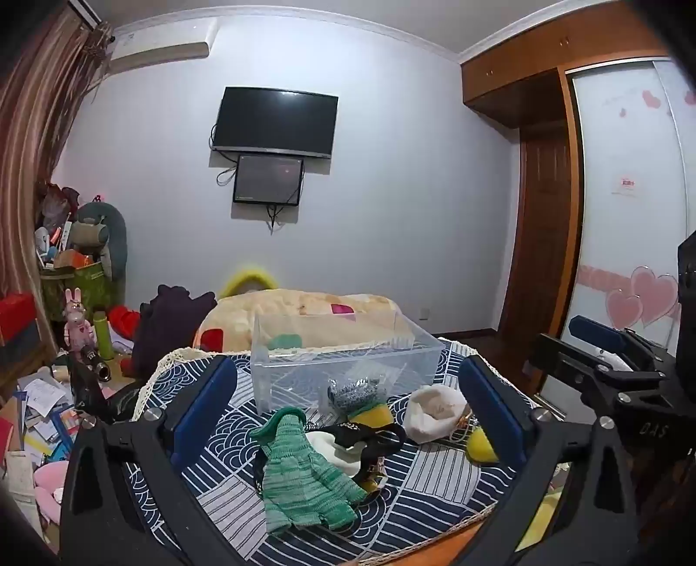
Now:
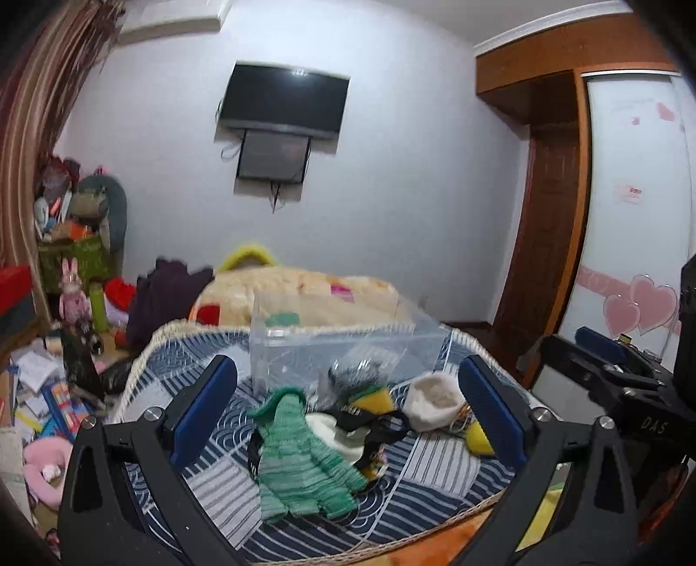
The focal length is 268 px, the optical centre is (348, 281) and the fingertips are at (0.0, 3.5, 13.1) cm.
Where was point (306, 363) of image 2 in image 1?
[308, 383]
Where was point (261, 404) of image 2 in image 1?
[264, 424]
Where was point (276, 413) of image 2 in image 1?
[278, 431]
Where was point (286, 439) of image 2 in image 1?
[287, 455]
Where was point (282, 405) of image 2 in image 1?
[283, 424]
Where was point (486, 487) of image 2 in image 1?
[488, 494]
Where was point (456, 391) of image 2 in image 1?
[455, 400]
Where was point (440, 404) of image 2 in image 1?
[438, 416]
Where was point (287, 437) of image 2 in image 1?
[288, 453]
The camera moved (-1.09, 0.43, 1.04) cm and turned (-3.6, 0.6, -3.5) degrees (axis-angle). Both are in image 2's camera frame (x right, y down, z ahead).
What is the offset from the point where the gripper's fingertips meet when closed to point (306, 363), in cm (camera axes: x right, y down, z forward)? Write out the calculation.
Match in image 1: (308, 383)
Lens distortion: small
Without the rotation = (308, 383) rotated by (3.6, -0.6, 3.5) degrees = (300, 362)
Parallax in x = 300 - 306 = -6 px, too small to triangulate
Estimated depth ≈ 29.4 cm
Right of the camera ≈ -4.8 cm
Down from the camera ≈ 9.4 cm
Offset = (right, down, depth) - fingertips = (-4.8, 9.4, 29.4) - (0.0, 3.5, 13.1) = (-4.8, 5.9, 16.3) cm
Is that point where the fingertips would close? no
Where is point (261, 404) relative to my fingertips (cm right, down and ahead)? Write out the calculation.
Match in image 1: (264, 424)
Lens distortion: too large to triangulate
Estimated depth ≈ 27.3 cm
Right of the camera ≈ -10.0 cm
Down from the camera ≈ 14.1 cm
Offset = (right, down, depth) - fingertips = (-10.0, 14.1, 27.3) - (0.0, 3.5, 13.1) = (-10.0, 10.6, 14.2) cm
Is that point where the fingertips would close? no
